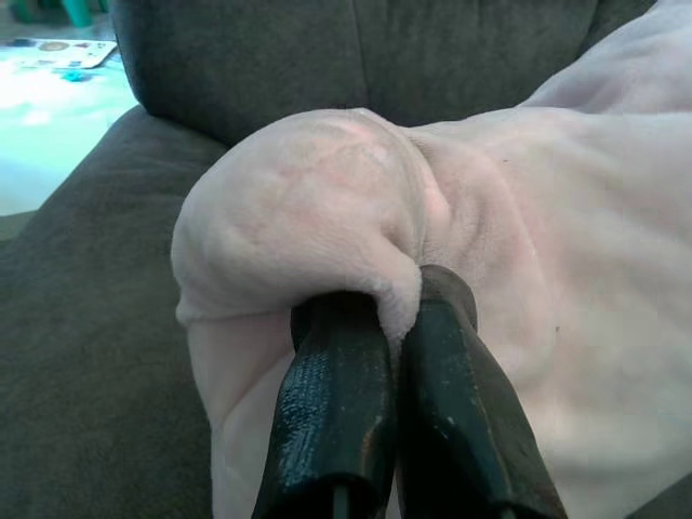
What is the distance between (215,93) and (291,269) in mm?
495

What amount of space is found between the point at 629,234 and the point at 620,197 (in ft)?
0.036

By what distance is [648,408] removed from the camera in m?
0.109

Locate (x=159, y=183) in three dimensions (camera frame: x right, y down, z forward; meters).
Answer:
(-0.193, -0.071, 0.441)

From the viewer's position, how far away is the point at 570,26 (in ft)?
1.754

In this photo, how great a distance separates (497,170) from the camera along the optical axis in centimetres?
12.2

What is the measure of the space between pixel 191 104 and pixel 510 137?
0.468 metres

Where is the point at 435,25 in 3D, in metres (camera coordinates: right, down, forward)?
(0.099, -0.264, 0.506)

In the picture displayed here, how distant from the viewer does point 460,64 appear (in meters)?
0.523

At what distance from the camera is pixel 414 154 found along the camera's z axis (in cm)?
11.4

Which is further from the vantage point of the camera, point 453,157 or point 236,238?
point 453,157

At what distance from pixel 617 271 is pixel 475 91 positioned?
477 mm

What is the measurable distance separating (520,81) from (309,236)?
0.566 metres

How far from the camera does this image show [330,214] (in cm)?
6.7

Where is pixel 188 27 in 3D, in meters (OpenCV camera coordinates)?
(-0.176, -0.246, 0.475)

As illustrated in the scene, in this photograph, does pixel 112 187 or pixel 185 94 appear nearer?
pixel 112 187

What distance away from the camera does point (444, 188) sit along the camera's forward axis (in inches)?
4.55

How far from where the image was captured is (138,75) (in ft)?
1.706

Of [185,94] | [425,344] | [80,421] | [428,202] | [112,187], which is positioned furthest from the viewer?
[185,94]

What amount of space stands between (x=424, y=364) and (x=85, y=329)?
11.90 inches

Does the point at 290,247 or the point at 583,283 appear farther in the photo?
the point at 583,283

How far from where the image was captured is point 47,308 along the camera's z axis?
302mm

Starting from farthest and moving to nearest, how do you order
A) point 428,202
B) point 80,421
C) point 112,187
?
point 112,187 > point 80,421 > point 428,202
